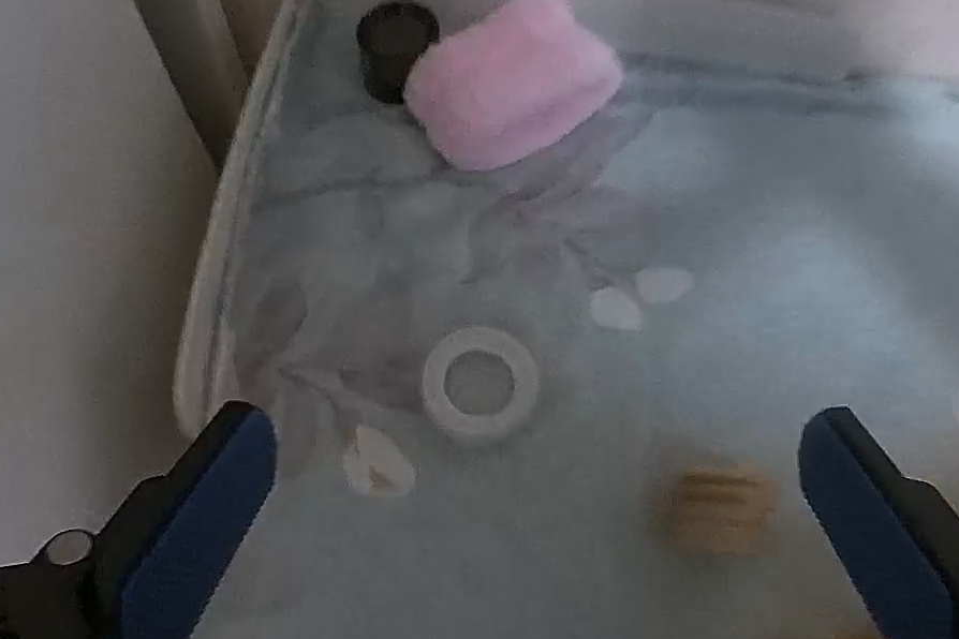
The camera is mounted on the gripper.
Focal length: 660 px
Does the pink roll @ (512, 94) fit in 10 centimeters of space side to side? Yes
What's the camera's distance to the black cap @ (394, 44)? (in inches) 10.6
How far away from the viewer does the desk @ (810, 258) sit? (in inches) 10.9
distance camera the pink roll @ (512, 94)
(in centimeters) 25.8
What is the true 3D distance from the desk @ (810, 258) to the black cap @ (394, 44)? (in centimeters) 20.4
